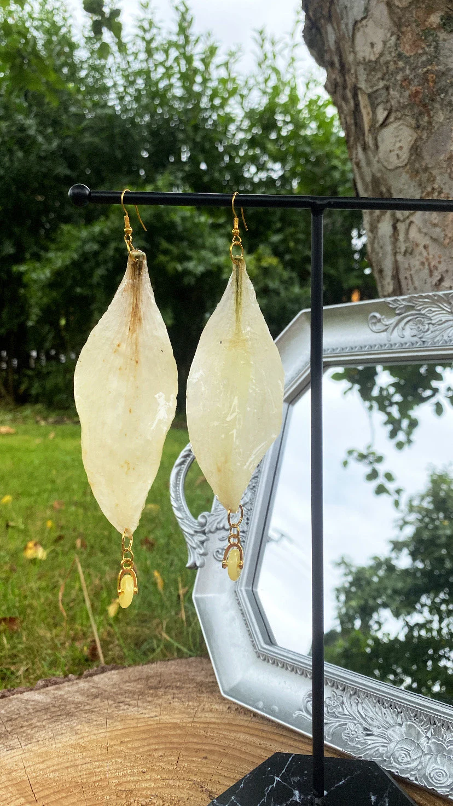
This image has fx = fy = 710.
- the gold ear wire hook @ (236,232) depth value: 18cm
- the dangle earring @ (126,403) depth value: 19cm
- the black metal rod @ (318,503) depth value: 19cm
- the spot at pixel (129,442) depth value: 19cm
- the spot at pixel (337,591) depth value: 25cm
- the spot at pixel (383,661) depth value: 24cm
